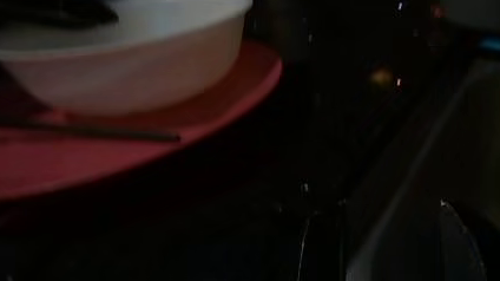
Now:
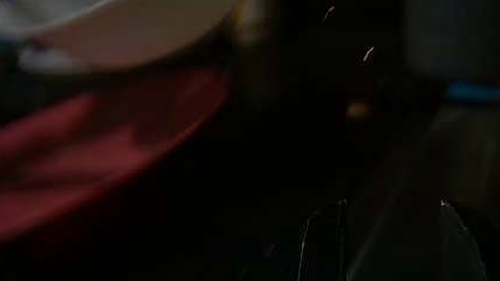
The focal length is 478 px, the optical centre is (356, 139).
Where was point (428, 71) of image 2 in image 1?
[464, 22]
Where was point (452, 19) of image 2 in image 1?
out of view
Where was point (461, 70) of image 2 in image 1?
[499, 21]
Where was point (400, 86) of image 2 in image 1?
[434, 37]
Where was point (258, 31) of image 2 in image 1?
out of view
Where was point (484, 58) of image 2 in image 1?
out of view
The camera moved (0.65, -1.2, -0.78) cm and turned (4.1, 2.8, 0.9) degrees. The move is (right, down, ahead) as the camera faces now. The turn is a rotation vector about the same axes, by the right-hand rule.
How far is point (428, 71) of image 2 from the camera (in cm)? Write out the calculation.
Match in image 1: (464, 22)
Lens distortion: small
Without the rotation = (464, 22) rotated by (-4.1, -2.8, -0.9) degrees = (437, 57)
Disparity in y = 57 - 71 = -14 px
Pixels from centre = 57 - 139 = -82 px
Depth = (focal length * move down - pixels from centre * move ahead) / disparity = (478 * (-1.2) - (-82) * (-0.78)) / (-14) = (-573.6 - 63.96) / (-14) = -637.56 / (-14) = 45.5 cm
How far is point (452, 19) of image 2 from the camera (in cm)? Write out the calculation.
Match in image 1: out of view, so can't triangulate
Estimated depth: about 42.6 cm
